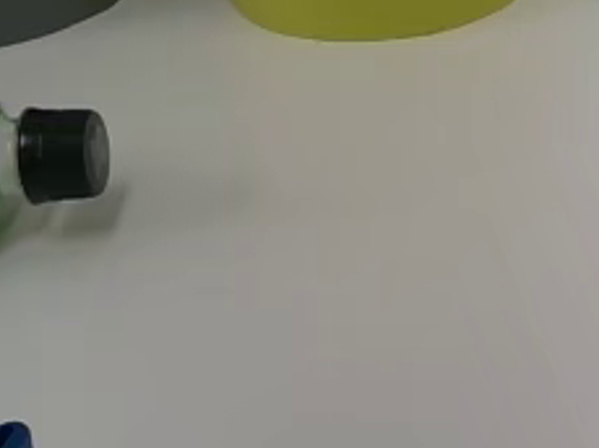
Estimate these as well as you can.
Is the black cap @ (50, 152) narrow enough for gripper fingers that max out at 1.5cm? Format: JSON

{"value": false}

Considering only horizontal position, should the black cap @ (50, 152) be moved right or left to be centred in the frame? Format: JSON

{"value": "right"}

